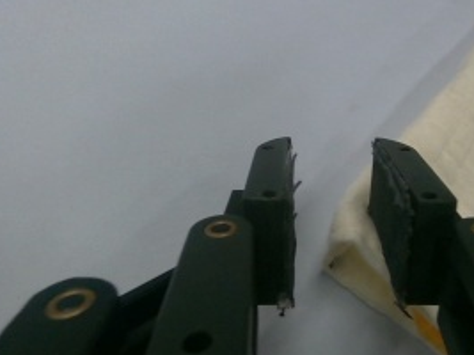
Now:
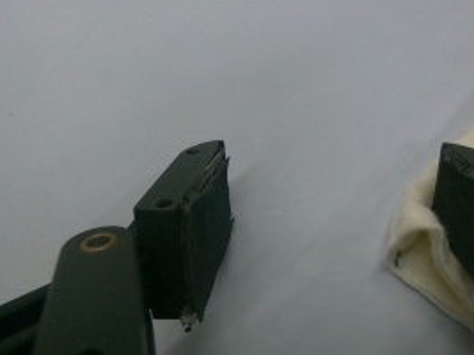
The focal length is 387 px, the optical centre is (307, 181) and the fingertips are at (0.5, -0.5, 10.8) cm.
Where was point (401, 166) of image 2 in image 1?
[341, 171]
